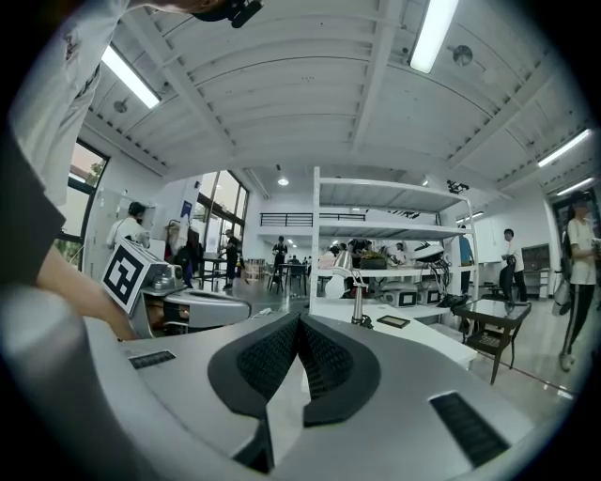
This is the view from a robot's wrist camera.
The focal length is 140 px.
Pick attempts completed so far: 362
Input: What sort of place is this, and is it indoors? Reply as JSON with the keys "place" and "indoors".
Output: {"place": "large open workshop or lab-like room", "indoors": true}
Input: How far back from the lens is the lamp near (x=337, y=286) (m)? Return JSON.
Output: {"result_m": 0.331}
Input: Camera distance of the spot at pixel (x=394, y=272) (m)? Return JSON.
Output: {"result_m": 1.043}
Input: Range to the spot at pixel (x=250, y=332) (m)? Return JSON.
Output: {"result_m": 0.074}
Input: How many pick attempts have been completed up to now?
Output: 362 pick attempts
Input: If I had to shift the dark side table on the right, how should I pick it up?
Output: Clear the top, then lift by its frame
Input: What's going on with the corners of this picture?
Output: They're blacked out by the round fisheye view
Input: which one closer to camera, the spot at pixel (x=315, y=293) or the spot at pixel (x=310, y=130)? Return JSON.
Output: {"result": "spot at pixel (x=315, y=293)"}
